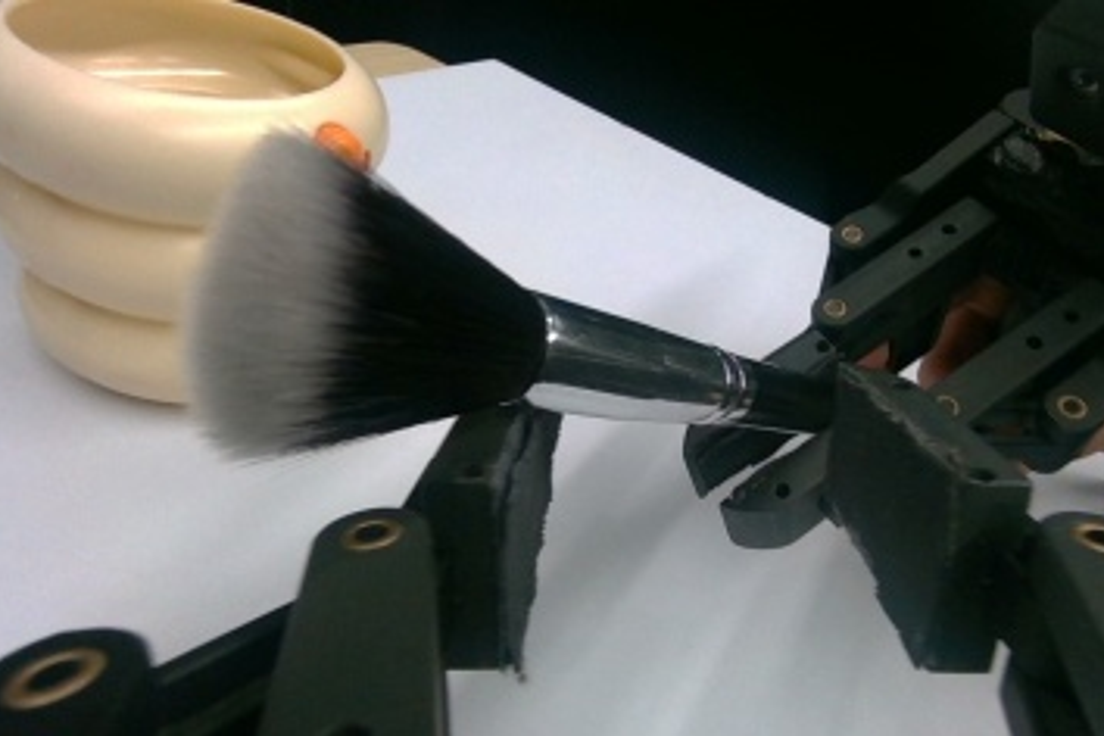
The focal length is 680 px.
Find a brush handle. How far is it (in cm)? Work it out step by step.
Position in the image: (625, 372)
Edges: (664, 421), (687, 340)
Span in the image = sqrt((687 - 664)^2 + (421 - 340)^2) = 84 px
Actual span: about 1.1 cm
Depth = focal length * actual span / span in the image = 680 * 1.1 / 84 = 8.9 cm
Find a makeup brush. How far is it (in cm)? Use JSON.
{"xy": [363, 335], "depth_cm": 5.7}
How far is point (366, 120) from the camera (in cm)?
19.6
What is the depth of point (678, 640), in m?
0.205
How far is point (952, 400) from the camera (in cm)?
13.5
